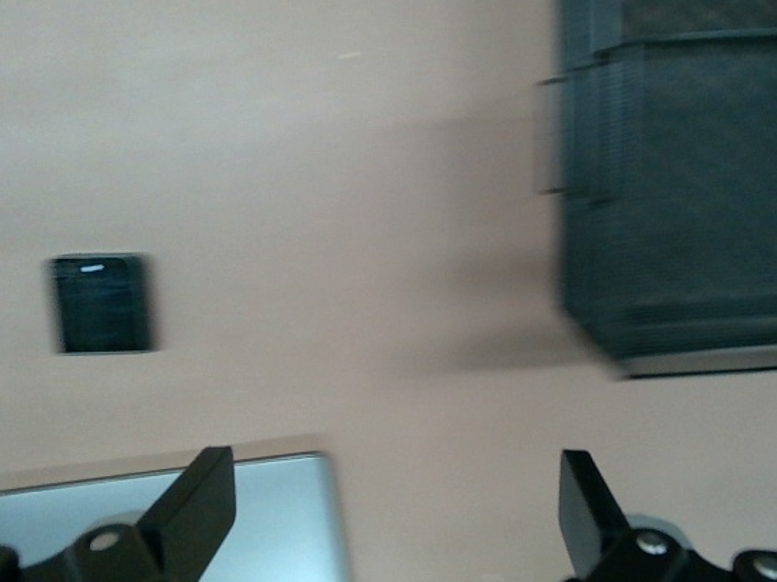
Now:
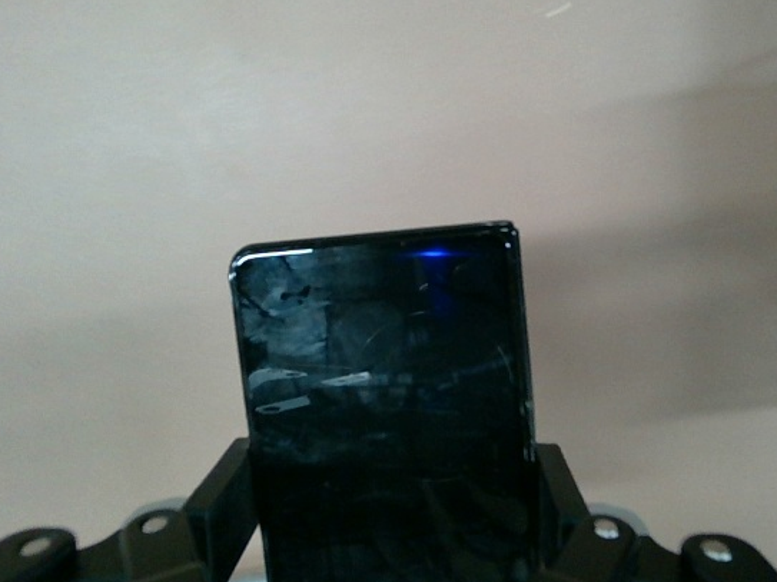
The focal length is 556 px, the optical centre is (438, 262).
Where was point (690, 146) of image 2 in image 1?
[457, 161]
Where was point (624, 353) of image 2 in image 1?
[408, 319]
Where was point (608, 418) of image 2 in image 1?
[397, 369]
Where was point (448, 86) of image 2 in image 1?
[268, 107]
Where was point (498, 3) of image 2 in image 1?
[306, 46]
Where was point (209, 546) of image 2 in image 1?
on the gripper
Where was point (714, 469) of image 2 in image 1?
[483, 415]
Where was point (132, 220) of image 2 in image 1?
[24, 198]
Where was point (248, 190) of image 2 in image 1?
[114, 180]
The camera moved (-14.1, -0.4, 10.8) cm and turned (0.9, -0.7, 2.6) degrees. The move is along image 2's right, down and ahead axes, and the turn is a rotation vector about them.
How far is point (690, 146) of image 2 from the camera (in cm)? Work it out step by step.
Same point in image 1: (457, 161)
Lens distortion: small
Without the rotation = (457, 161) rotated by (-0.9, 0.7, -2.6) degrees = (459, 169)
Shift in x = 459 - 690 = -231 px
Pixels from centre = 459 - 438 = 21 px
Depth = (focal length · move right - pixels from centre · move ahead) / shift = (556 · (-14.1) - 21 · 10.8) / (-231) = (-7839.6 - 226.8) / (-231) = -8066.4 / (-231) = 34.9 cm
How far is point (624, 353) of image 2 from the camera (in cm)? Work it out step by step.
Same point in image 1: (408, 319)
Lens distortion: small
Without the rotation = (408, 319) rotated by (-0.9, 0.7, -2.6) degrees = (418, 329)
Shift in x = 418 - 624 = -206 px
Pixels from centre = 418 - 438 = -20 px
Depth = (focal length · move right - pixels from centre · move ahead) / shift = (556 · (-14.1) - (-20) · 10.8) / (-206) = (-7839.6 - (-216)) / (-206) = -7623.6 / (-206) = 37.0 cm
